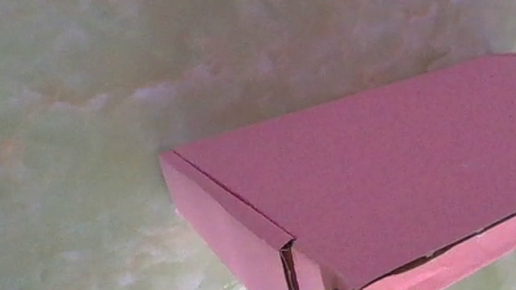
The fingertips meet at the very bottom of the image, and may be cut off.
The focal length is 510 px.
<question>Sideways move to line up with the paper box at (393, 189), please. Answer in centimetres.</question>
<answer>1.3 centimetres right</answer>
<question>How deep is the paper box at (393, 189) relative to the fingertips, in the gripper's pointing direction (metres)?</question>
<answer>0.042 metres</answer>
